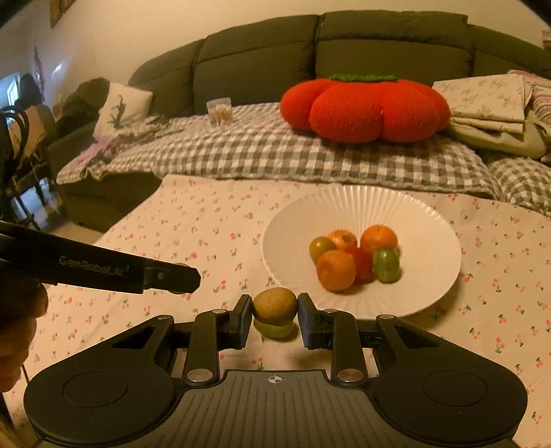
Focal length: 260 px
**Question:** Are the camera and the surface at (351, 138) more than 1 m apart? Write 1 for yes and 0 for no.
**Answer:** 0

